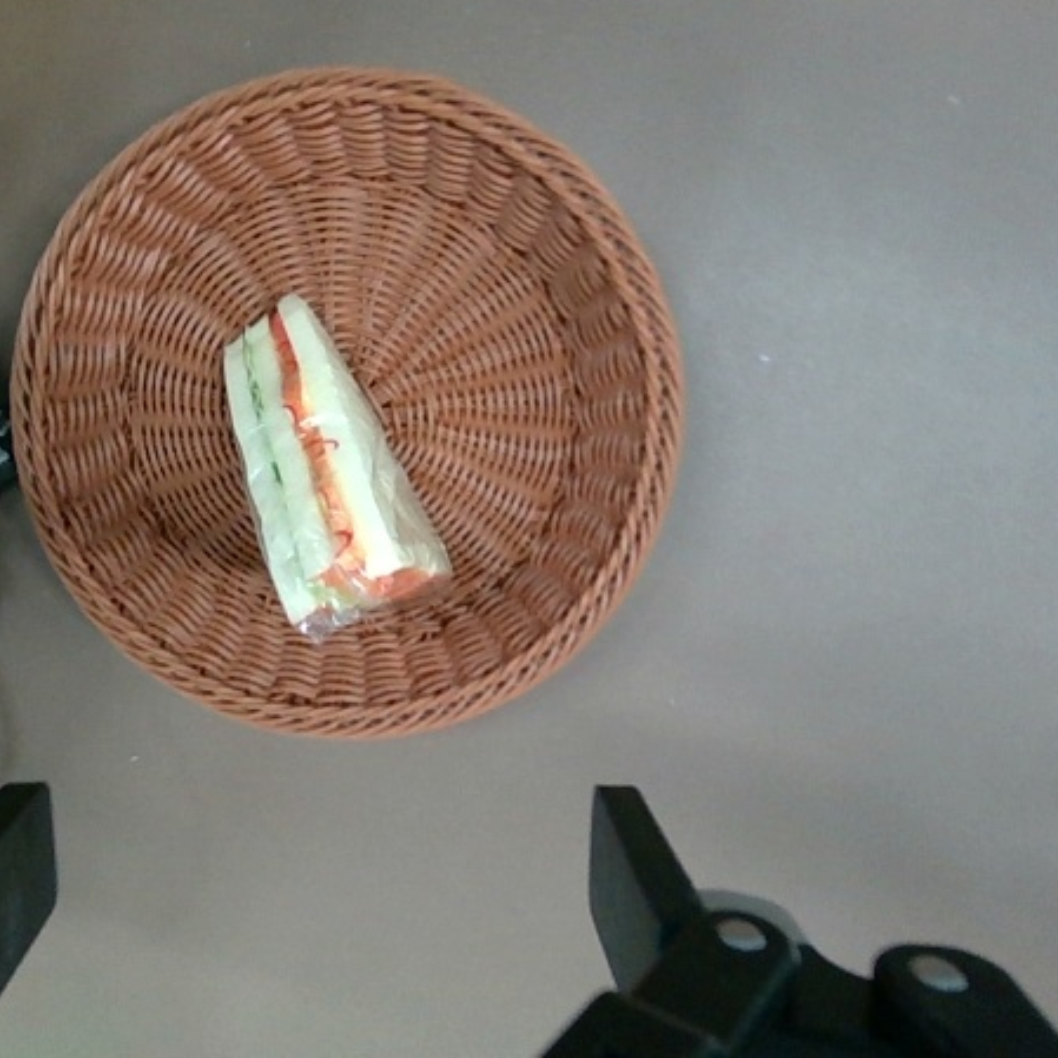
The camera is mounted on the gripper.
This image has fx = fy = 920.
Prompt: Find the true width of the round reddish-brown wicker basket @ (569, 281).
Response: 29.1 cm

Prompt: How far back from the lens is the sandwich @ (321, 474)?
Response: 35.8 cm

